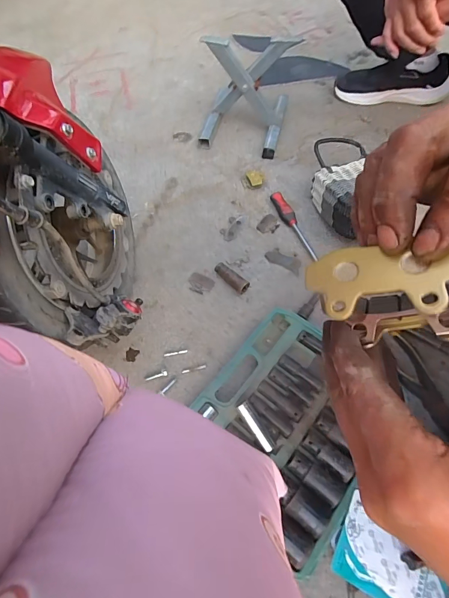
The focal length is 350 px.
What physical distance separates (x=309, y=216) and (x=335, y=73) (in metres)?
0.610

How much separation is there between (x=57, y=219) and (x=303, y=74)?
0.950 metres

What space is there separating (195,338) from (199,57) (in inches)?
38.98

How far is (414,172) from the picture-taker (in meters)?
0.161

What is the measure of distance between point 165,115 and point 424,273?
98.1 centimetres

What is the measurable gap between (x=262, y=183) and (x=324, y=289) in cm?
68.9

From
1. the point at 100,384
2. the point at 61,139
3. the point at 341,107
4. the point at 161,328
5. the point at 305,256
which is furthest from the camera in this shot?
the point at 341,107

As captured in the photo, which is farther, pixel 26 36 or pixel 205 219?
pixel 26 36

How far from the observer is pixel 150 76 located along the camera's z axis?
1.073 metres

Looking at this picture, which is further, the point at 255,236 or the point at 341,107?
the point at 341,107

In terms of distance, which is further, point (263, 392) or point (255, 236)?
point (255, 236)

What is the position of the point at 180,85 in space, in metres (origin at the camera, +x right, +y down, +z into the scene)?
(-0.142, -0.674, 1.055)

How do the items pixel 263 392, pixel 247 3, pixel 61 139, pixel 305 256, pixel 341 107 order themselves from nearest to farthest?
pixel 61 139 < pixel 263 392 < pixel 305 256 < pixel 341 107 < pixel 247 3

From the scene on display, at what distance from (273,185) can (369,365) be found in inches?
28.95

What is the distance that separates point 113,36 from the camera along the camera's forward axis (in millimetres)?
1210

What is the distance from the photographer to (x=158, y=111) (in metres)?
0.978

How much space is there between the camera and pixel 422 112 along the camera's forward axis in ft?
3.194

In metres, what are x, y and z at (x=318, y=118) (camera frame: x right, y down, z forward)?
(0.258, -0.503, 0.962)

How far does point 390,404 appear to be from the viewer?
154 millimetres

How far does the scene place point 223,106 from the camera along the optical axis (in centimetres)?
92.9

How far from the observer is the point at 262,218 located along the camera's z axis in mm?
787

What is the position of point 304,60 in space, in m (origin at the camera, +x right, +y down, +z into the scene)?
(0.255, -0.769, 1.104)

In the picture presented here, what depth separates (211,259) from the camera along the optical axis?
2.403ft
